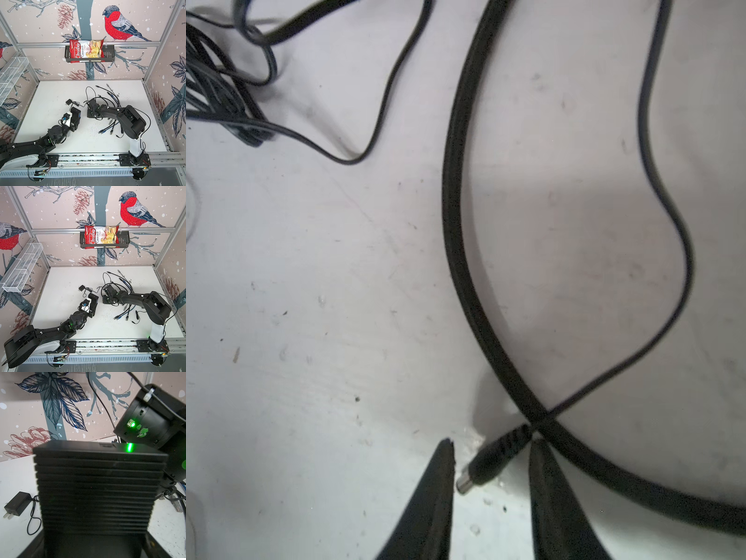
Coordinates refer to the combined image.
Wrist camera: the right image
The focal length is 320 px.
Q: Measure the gap from the fingertips to the plug seen at <489, 461>. Answer in centimeters.
A: The plug seen at <489, 461> is 0.9 centimeters away.
